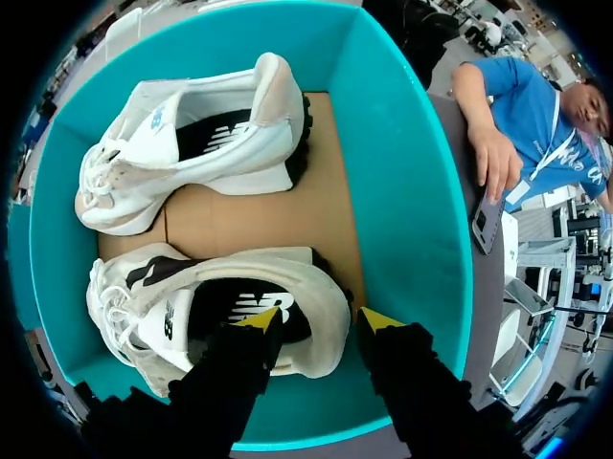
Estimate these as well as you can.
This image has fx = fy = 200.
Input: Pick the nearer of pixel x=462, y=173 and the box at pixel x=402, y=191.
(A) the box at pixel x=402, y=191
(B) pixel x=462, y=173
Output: A
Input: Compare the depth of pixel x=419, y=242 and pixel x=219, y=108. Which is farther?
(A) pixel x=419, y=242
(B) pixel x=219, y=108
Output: B
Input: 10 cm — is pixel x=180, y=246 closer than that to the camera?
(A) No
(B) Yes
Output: A
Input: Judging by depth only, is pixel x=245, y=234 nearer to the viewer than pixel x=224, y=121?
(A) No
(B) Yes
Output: A
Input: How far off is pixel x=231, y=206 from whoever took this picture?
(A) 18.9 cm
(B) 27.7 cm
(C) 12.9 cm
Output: A
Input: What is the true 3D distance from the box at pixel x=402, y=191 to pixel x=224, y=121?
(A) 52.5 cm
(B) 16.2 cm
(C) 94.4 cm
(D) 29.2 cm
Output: B
